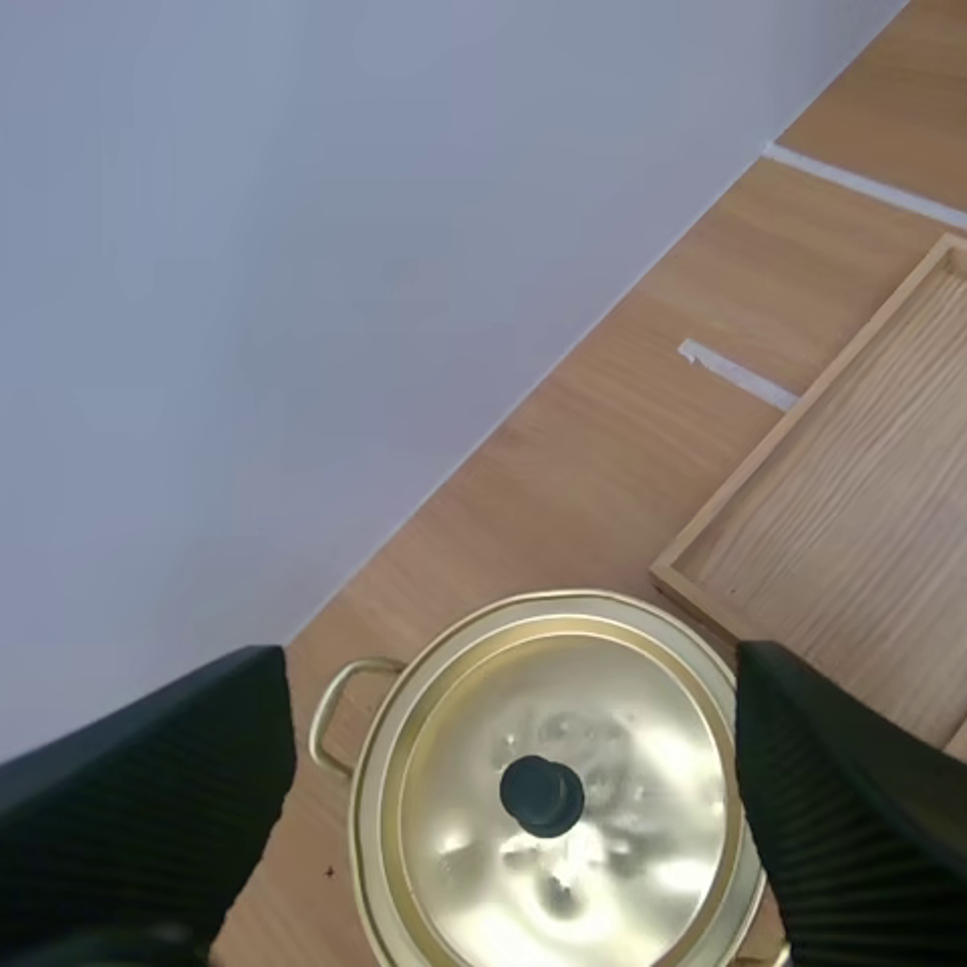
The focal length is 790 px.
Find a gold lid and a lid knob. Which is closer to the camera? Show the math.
Gold lid: pixel (555, 689), depth ≈ 31.7 cm
Lid knob: pixel (542, 794), depth ≈ 27.1 cm
Compare the depths: 27.1 < 31.7
Answer: lid knob
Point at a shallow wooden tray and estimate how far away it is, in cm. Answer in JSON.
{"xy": [913, 532], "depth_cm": 37.8}
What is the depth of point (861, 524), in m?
0.385
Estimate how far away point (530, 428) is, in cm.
46.9
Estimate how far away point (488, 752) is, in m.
0.310
